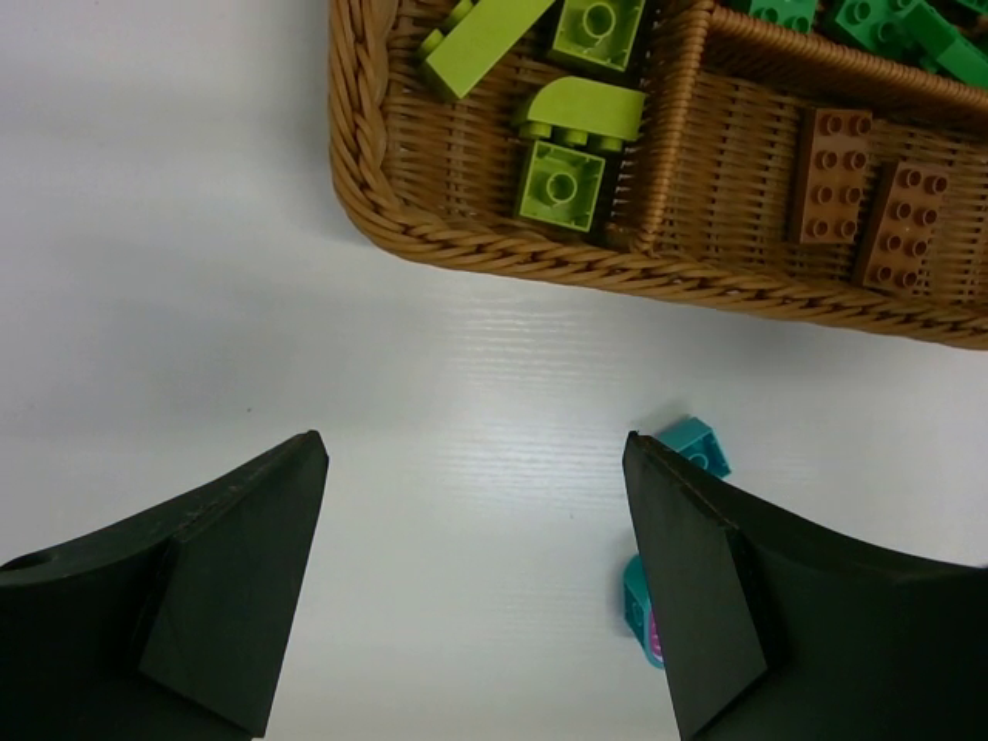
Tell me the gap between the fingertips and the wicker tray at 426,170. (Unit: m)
From the fingertips, the distance to the wicker tray at 426,170 comes to 0.161 metres.
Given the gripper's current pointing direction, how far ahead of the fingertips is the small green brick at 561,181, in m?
The axial distance from the jaws to the small green brick at 561,181 is 0.151 metres.
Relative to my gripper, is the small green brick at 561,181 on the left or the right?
To line up with the small green brick at 561,181, the gripper must shift right.
